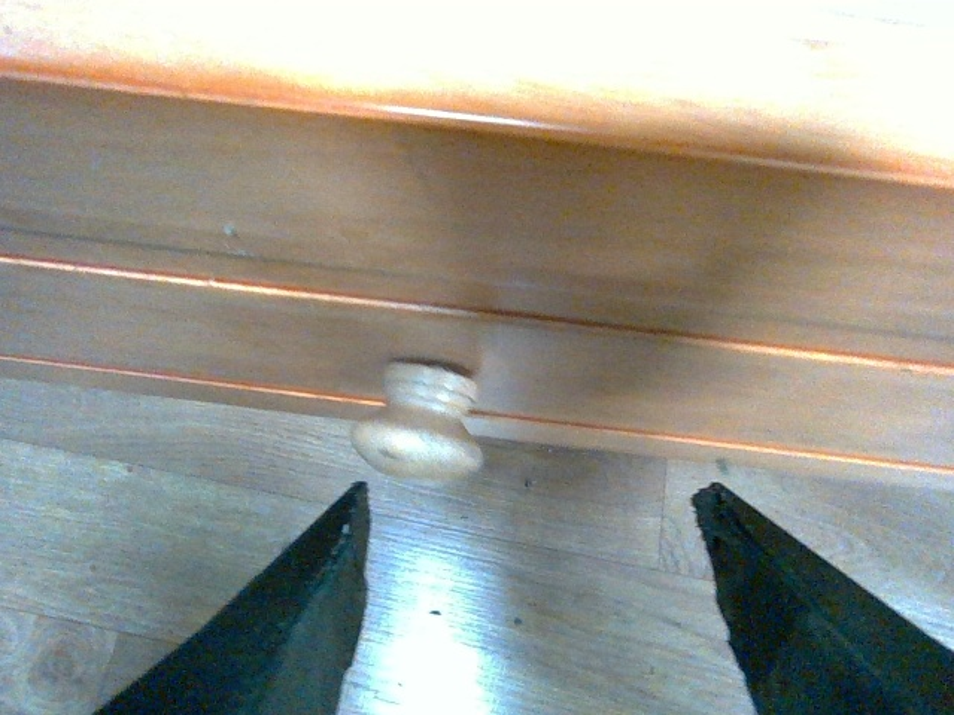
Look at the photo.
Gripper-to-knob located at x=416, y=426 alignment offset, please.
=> Left 1.9 centimeters and up 0.8 centimeters
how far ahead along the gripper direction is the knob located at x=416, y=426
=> 0.9 centimeters
